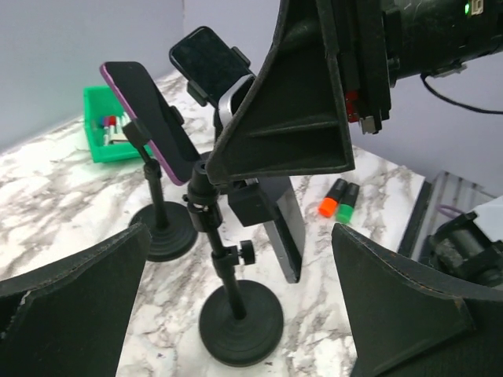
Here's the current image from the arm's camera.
Q: If the purple-edged phone located at [128, 78] were turned to face away from the black phone located at [212, 66], which way would it face in the image, right or left?
A: left
Q: To shove the purple-edged phone located at [128, 78] toward the middle of the image, which side of it do you press on, left or right?
A: left
